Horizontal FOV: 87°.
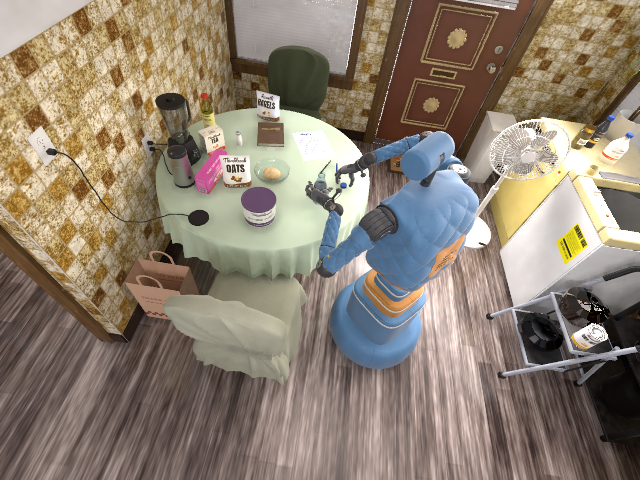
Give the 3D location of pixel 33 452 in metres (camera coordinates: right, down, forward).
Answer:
(-1.404, 1.042, 1.649)

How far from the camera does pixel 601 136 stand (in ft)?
7.16

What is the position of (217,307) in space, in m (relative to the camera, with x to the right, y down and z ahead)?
(-0.364, 0.240, 1.194)

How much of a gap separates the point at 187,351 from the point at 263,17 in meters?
2.57

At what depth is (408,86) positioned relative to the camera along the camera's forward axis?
2.99m

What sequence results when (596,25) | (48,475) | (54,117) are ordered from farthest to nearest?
1. (596,25)
2. (48,475)
3. (54,117)

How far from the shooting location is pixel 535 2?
2.40m

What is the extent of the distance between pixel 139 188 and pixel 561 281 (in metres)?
2.51

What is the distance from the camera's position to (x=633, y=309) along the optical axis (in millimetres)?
1879

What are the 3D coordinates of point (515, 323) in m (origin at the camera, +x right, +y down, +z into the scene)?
(1.244, 0.531, 2.141)

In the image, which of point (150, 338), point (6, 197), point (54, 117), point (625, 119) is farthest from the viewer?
point (625, 119)

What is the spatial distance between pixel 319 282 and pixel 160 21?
1.81m

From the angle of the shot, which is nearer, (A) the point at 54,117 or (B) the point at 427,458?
(A) the point at 54,117

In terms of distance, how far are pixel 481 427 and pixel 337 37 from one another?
2.96 meters

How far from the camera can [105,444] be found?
169.7 centimetres

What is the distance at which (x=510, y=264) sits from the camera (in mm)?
2527

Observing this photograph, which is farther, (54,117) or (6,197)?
(54,117)

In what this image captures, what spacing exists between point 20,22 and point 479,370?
8.802 ft

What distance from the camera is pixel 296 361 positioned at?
2.04 m

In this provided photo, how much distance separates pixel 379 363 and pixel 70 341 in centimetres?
182.2

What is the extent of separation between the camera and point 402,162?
1.22m

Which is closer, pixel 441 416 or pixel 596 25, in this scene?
pixel 441 416

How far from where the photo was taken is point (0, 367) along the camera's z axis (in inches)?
73.31
